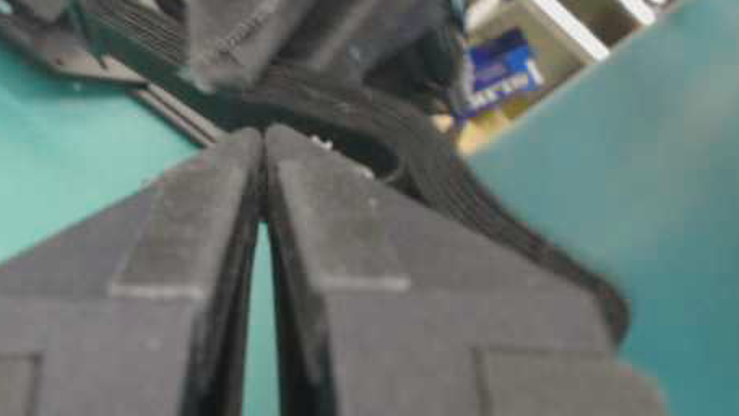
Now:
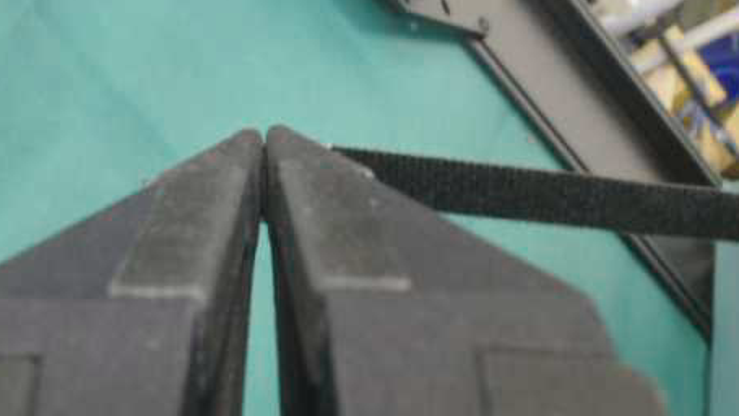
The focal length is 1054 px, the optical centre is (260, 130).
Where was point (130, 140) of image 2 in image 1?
out of view
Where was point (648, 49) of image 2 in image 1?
hidden
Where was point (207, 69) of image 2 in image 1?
out of view
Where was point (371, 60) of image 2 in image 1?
[36, 124]
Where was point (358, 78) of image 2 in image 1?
[25, 142]
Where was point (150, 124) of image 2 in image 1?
out of view
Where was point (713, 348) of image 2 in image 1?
on the gripper
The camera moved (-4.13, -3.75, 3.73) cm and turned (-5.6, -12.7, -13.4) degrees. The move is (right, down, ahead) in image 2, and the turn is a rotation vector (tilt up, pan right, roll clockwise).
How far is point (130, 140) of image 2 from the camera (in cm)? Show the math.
Same point in image 1: out of view, so can't triangulate
Estimated depth ≈ 40.6 cm
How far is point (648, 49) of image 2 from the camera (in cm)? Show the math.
Same point in image 1: hidden, so can't triangulate
Estimated depth ≈ 256.0 cm
